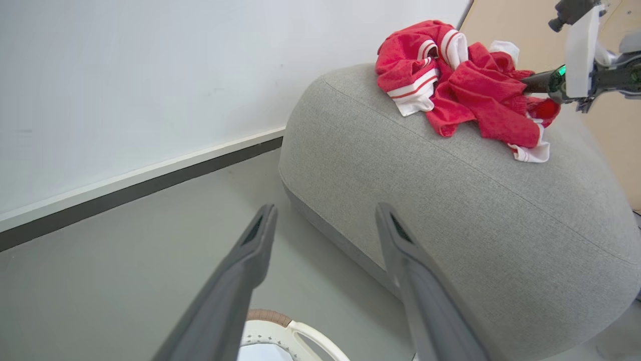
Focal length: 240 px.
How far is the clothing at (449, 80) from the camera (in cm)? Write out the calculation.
True size ≈ 24.9 cm
Endpoints: (378, 58), (556, 114)
Apparent size = √((556 − 378)² + (114 − 58)²) = 187 px
Distance = focal length × true size ÷ apparent size = 240 × 24.9 ÷ 187 = 32.0 cm
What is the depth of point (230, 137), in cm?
61.8
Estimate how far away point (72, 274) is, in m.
0.38
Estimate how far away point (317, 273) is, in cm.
50.3
